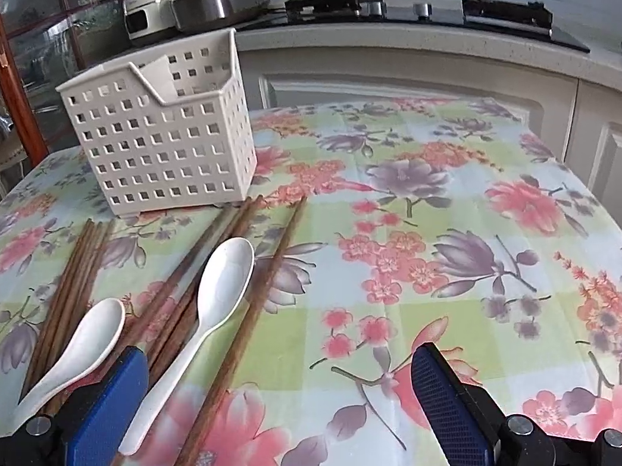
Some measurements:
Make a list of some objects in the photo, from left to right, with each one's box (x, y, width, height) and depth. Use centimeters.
white spoon: [13, 298, 113, 132], 21.9 cm
brown wooden chopstick: [20, 220, 73, 179], 21.4 cm
brown wooden chopstick: [40, 221, 72, 194], 30.4 cm
brown wooden chopstick: [41, 222, 60, 152], 23.3 cm
white plastic basket: [58, 29, 199, 186], 27.7 cm
brown wooden chopstick: [93, 207, 141, 174], 22.7 cm
white spoon: [118, 237, 137, 219], 24.2 cm
brown wooden chopstick: [148, 195, 116, 192], 21.2 cm

